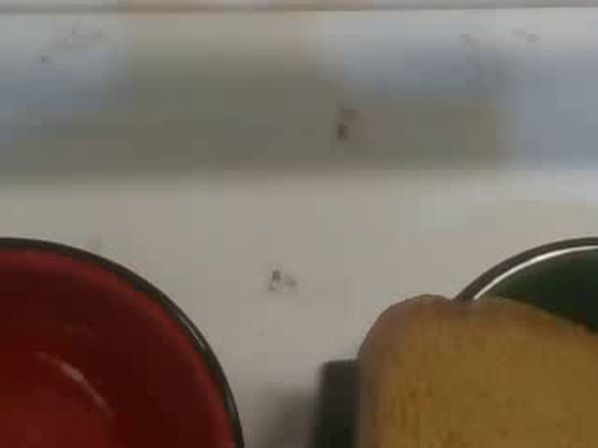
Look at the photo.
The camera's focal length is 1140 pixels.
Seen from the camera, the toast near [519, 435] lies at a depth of thirty-four centimetres.
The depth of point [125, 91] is forty-seven centimetres.
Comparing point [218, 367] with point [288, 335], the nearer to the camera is point [218, 367].
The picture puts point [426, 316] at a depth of thirty-five centimetres.
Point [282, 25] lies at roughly forty-eight centimetres from the camera.
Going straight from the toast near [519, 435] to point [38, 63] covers twenty-five centimetres.
